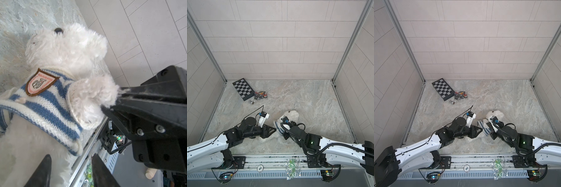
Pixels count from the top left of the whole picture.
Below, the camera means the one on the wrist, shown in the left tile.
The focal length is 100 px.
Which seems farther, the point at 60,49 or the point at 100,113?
the point at 60,49

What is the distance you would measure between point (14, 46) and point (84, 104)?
0.815ft

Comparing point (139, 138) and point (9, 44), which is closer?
point (139, 138)

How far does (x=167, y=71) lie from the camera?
5.71 inches

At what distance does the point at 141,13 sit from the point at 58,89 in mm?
621

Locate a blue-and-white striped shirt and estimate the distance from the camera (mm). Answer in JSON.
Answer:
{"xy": [46, 106], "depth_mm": 93}

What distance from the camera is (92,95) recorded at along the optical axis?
8.7 centimetres

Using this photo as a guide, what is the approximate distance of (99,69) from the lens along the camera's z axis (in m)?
0.550

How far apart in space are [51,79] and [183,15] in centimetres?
63.4

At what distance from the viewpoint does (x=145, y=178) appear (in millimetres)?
548

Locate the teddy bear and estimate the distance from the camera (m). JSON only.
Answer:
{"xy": [64, 48], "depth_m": 0.152}

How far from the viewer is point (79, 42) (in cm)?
16.7

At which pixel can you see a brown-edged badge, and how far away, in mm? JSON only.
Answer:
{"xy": [40, 82], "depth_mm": 110}

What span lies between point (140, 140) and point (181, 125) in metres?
0.049

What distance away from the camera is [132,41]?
613 millimetres

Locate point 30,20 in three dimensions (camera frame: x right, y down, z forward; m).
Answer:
(-0.187, -0.202, 0.286)

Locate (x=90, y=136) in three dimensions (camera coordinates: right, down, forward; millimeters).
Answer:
(-13, 137, 354)

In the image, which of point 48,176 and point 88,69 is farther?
point 88,69

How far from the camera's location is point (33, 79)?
0.372 ft

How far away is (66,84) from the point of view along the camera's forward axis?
4.67 inches
